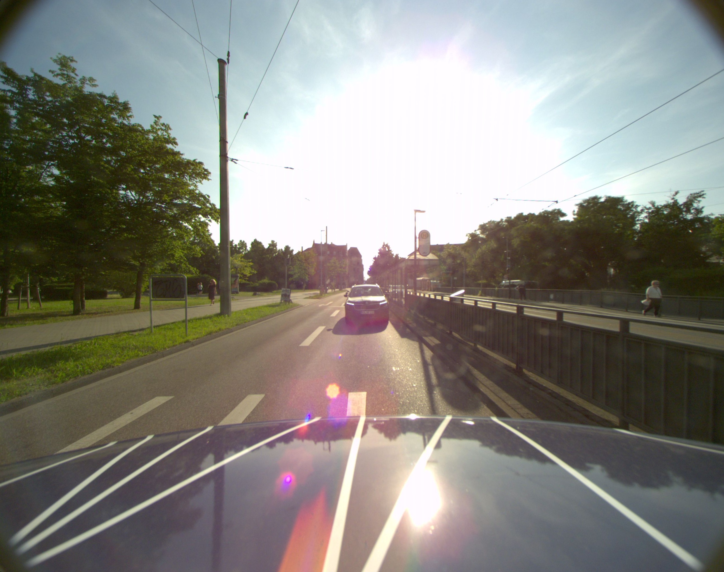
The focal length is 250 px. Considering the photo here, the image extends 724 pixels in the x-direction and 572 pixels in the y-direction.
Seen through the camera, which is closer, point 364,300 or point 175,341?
point 175,341

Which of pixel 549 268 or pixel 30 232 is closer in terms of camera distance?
pixel 30 232

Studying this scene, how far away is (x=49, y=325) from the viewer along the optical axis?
9.00m

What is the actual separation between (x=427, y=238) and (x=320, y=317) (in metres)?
6.56

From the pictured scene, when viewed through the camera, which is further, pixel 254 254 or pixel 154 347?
pixel 254 254

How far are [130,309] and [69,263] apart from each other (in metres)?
5.70

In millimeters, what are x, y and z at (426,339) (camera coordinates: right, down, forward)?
(1704, 1361, 6877)

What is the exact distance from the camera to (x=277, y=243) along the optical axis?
69.4m

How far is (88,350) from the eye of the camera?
574 cm

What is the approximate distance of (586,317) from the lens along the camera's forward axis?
12.6 metres

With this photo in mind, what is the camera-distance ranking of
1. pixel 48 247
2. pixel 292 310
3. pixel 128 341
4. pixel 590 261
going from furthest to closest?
pixel 590 261, pixel 292 310, pixel 48 247, pixel 128 341

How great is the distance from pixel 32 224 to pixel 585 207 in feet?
134

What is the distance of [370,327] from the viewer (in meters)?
9.68

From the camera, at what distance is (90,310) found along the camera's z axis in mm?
14734

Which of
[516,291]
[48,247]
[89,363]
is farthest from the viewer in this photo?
[516,291]

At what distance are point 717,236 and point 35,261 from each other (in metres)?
47.2

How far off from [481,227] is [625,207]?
71.8 feet

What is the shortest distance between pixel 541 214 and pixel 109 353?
39.3m

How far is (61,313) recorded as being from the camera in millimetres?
13398

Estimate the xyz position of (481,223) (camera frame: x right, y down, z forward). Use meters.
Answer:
(21.63, -12.02, 46.69)

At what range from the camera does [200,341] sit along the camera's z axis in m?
7.37

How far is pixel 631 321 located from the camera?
1056 cm

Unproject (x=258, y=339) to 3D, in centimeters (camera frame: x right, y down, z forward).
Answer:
(-334, 160, 806)
